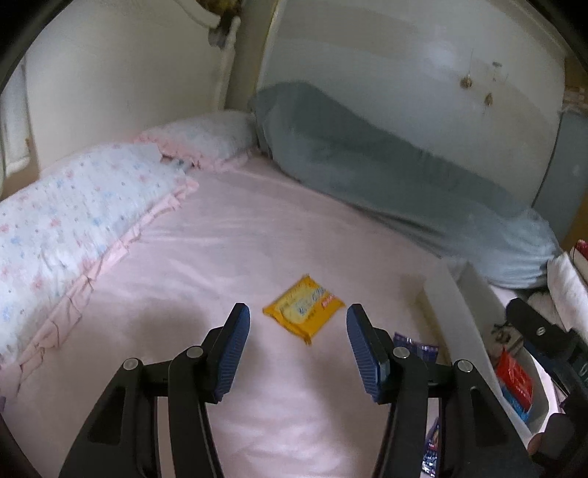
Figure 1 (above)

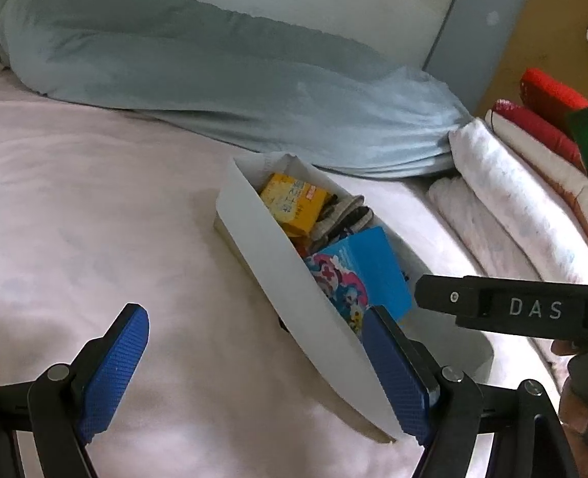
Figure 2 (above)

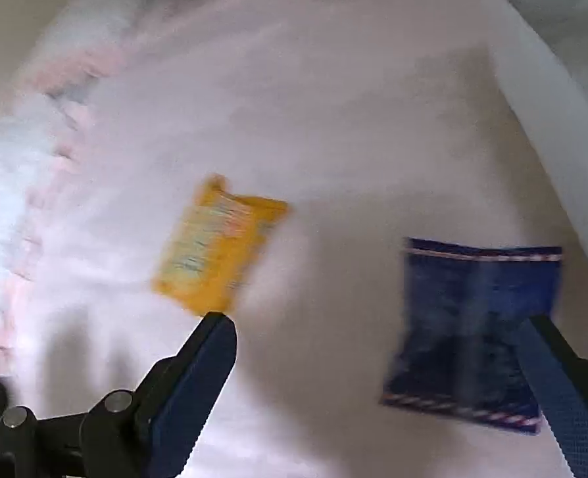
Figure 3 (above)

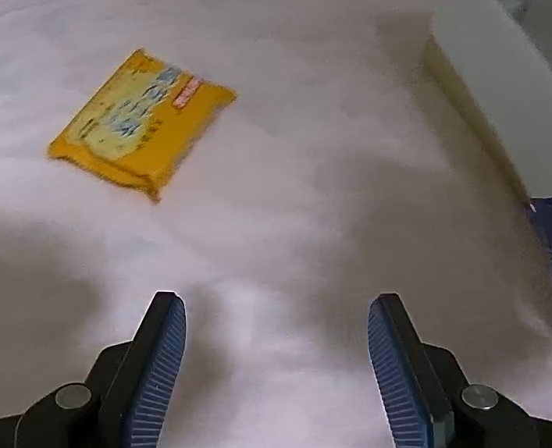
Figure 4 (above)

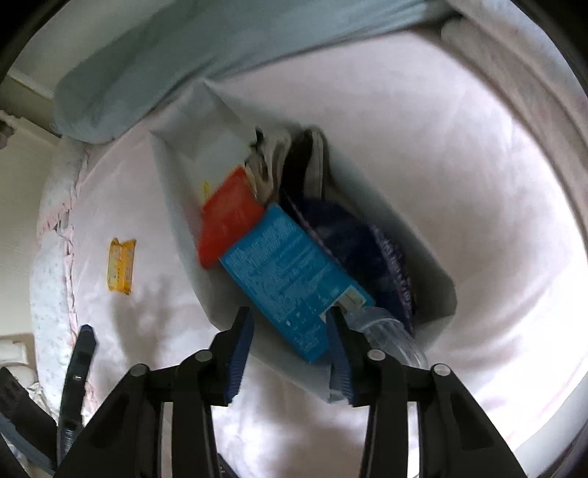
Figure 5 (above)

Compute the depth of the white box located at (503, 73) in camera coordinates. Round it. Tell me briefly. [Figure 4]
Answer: 0.27 m or so.
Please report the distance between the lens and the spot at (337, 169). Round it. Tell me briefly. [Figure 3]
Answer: Maybe 0.30 m.
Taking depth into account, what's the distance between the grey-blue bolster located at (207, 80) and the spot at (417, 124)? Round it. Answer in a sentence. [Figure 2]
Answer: The distance is about 0.45 m.
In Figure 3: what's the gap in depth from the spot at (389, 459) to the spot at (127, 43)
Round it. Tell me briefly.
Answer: by 0.51 m
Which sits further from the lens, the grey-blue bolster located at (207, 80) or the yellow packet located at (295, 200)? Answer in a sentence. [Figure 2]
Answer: The grey-blue bolster is deeper.
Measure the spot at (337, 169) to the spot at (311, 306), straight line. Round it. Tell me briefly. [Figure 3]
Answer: Roughly 0.11 m in a straight line.
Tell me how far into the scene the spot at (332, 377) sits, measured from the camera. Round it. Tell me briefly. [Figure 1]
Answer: Roughly 0.25 m from the viewpoint.
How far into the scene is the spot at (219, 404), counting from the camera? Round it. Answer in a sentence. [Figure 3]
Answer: Its depth is about 0.25 m.
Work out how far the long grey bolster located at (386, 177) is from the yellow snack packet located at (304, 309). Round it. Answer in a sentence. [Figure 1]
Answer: I get 0.44 m.
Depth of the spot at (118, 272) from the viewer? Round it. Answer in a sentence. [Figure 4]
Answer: It's 0.24 m away.
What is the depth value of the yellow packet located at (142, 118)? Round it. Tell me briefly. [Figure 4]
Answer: About 0.27 m.
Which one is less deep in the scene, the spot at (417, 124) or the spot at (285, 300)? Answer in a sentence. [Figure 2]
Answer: That would be the spot at (285, 300).
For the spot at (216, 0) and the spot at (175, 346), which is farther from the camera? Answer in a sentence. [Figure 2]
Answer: The spot at (216, 0), it's more distant.
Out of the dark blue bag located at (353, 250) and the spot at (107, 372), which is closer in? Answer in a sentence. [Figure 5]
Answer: The dark blue bag located at (353, 250) is nearer.
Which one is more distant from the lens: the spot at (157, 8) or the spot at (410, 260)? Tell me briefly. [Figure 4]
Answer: The spot at (157, 8), I'd say.
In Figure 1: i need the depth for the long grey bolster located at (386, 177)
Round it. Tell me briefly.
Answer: Estimated at 0.56 m.
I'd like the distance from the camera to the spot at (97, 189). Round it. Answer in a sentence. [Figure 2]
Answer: The camera is 0.35 m from the spot at (97, 189).
